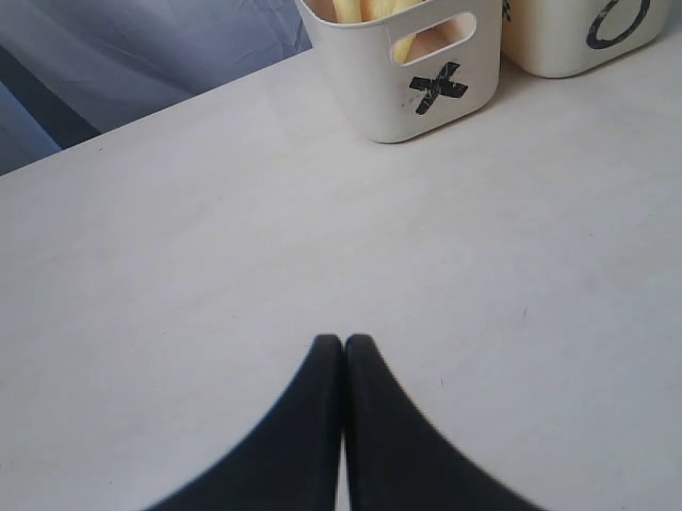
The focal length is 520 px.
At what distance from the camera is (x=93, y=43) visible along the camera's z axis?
2.828 ft

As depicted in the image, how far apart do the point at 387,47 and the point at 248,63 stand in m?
0.499

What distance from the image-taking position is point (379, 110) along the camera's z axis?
0.496m

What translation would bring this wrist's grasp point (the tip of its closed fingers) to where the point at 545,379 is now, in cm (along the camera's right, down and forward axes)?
(13.7, 6.8, 23.7)

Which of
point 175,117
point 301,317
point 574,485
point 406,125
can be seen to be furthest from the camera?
point 175,117

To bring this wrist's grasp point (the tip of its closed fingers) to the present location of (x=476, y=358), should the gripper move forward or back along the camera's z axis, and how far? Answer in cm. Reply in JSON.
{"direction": "forward", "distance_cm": 25.8}

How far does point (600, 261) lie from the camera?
401 millimetres

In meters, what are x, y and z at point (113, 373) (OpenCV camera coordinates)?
(-0.193, 0.121, 0.451)

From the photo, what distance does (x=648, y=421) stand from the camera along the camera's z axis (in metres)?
0.326

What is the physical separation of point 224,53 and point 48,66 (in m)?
0.298

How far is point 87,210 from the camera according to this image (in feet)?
1.981

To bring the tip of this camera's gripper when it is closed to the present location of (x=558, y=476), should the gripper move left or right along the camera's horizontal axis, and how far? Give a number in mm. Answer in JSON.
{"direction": "right", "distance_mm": 130}

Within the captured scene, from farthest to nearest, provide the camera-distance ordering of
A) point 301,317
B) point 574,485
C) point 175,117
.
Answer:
point 175,117, point 301,317, point 574,485

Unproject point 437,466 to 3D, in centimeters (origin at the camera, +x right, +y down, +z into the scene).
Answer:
(1.3, 3.0, 6.8)

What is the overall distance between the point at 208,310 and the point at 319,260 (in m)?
0.108

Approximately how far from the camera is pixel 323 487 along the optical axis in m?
0.064

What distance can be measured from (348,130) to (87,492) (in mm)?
405

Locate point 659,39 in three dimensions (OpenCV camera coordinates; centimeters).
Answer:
(32.5, -19.5, 53.9)

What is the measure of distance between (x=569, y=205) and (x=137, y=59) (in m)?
0.752

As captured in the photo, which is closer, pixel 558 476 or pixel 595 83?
pixel 558 476

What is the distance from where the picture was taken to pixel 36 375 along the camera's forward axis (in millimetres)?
471

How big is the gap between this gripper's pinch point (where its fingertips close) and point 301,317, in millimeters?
322

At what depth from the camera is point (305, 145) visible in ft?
1.895

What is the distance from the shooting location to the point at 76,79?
916 mm

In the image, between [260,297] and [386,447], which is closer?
[386,447]

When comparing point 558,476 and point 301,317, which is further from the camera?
point 301,317

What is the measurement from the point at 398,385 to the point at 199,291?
41.8 cm
